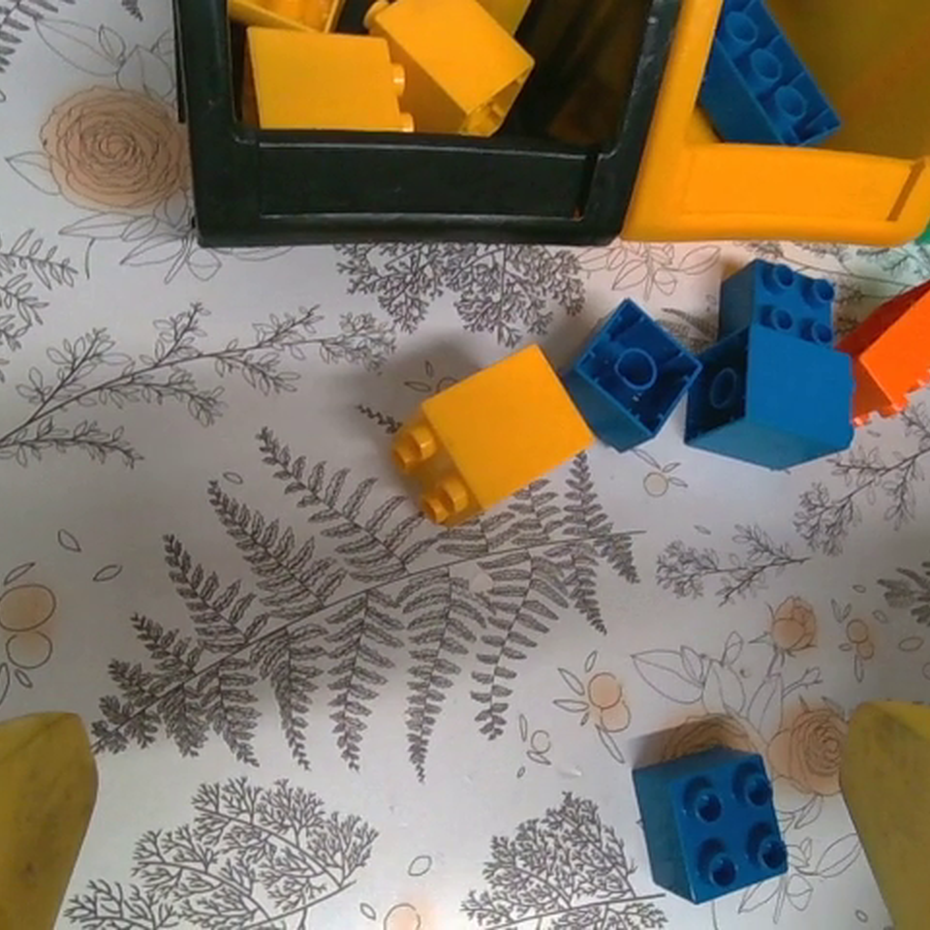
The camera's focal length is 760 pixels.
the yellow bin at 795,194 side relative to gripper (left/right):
Right
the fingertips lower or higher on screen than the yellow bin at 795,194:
Lower
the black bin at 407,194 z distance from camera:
0.194 m
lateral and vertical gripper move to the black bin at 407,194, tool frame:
Left: 0.014 m / up: 0.050 m
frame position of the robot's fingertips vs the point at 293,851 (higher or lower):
Higher
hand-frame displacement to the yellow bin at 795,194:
Right: 0.105 m / up: 0.046 m / forward: 0.180 m
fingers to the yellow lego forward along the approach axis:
0.107 m
